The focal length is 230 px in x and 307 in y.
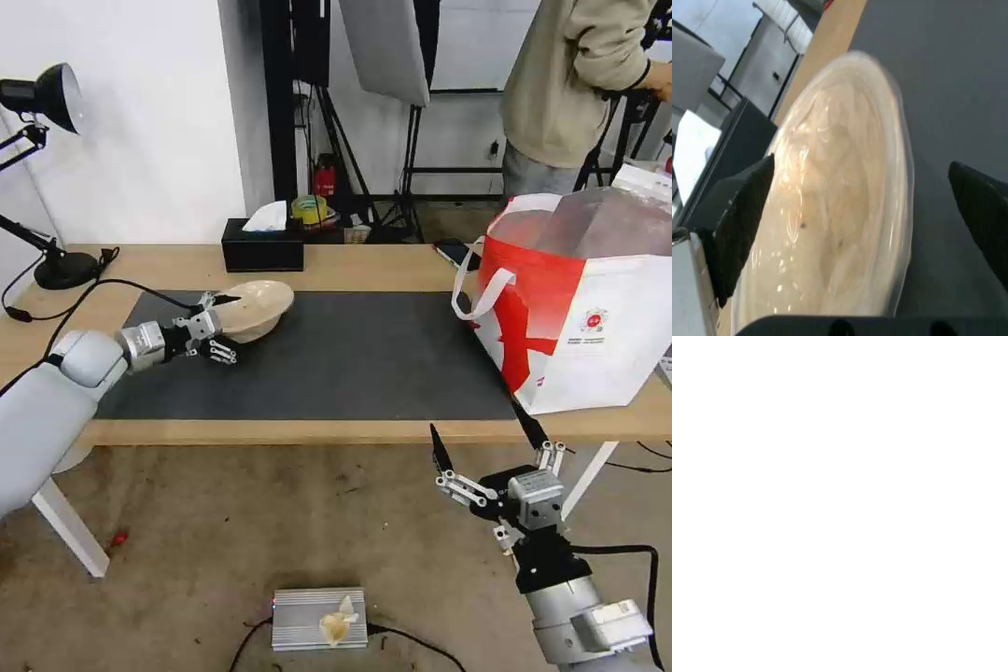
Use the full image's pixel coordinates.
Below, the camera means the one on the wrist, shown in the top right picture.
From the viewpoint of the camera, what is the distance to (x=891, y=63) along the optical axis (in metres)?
0.269

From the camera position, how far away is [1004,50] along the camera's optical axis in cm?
16.7

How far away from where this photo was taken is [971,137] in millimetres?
158

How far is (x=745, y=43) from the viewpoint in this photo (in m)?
2.579

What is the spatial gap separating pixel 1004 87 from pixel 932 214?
0.272 feet

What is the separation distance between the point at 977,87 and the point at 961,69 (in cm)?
2.4

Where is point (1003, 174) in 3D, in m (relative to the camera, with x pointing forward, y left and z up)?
(0.133, -0.098, -0.003)

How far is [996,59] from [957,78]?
28 mm

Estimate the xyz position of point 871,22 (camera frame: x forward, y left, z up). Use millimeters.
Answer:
(359, -49, 173)

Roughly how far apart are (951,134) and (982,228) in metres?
0.084

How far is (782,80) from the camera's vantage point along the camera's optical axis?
9.977 feet

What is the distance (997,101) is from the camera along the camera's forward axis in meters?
0.155

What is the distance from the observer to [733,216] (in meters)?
0.089

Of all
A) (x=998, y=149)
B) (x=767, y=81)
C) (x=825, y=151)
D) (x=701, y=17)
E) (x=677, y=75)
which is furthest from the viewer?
(x=767, y=81)

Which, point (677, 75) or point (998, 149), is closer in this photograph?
point (998, 149)

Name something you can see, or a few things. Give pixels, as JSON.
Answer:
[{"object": "bowl", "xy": [838, 210]}]

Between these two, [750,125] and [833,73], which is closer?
[833,73]

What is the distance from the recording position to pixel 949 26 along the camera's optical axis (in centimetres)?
22.1
